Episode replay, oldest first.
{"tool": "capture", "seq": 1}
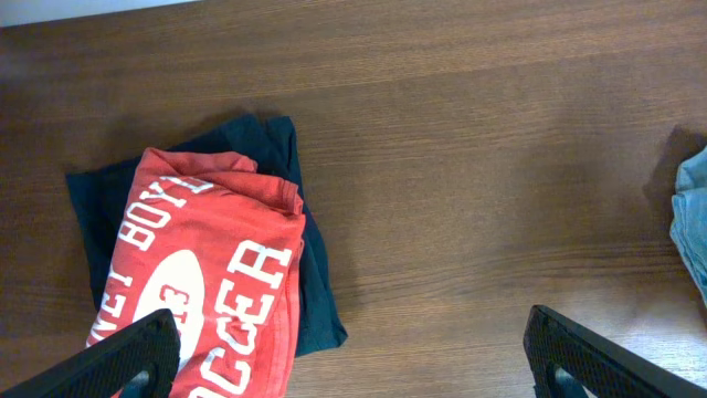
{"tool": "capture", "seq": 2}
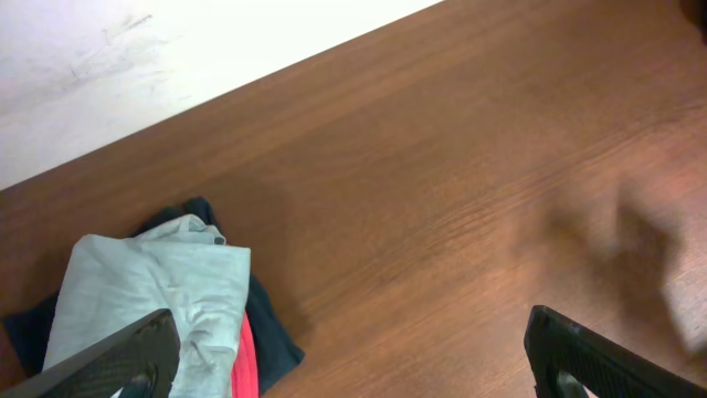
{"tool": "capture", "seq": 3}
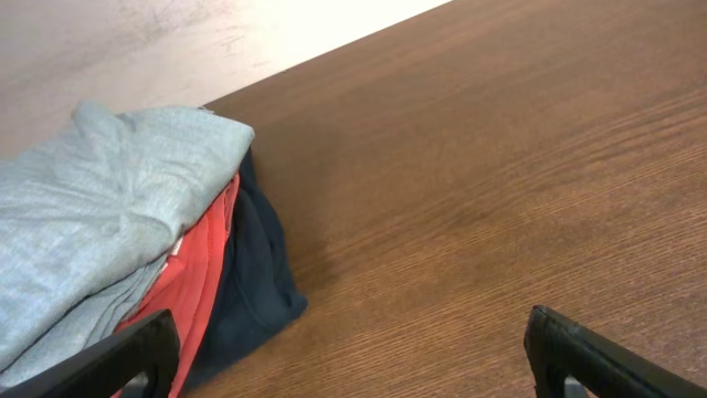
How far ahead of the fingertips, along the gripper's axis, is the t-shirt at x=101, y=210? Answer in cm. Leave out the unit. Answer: 12
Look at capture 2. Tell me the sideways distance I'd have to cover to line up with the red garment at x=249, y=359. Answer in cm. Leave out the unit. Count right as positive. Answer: -12
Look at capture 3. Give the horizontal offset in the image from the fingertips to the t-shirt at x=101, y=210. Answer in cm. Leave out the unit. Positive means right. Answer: -16
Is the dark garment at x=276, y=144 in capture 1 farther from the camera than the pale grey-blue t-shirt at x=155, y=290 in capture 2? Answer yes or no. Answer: Yes
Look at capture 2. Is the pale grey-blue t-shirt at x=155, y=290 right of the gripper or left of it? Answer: left
